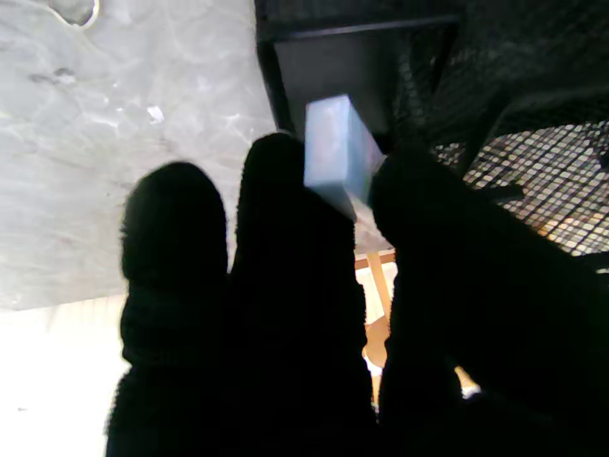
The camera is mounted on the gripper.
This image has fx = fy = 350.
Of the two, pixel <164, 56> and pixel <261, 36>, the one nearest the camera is pixel <261, 36>.
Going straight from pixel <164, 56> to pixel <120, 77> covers 2.1 centimetres.
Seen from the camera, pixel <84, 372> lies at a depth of 39.1 centimetres.
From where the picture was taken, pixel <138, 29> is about 12.2 centimetres away.
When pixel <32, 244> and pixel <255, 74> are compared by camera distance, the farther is pixel <32, 244>.
